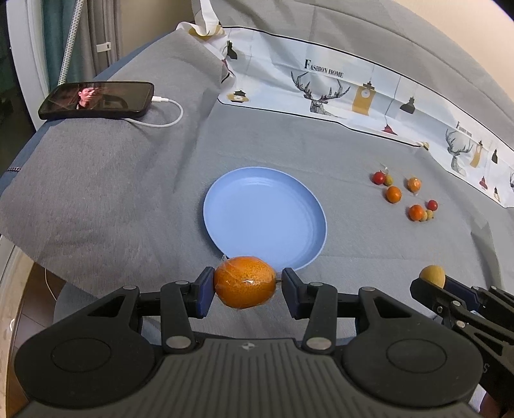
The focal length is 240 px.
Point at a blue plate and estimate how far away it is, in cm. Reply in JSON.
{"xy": [259, 212], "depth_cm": 39.1}
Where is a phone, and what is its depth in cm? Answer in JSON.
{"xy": [92, 99], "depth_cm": 23.2}
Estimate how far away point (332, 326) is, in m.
0.067
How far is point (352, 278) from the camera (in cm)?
35.9
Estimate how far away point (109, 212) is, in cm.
21.1
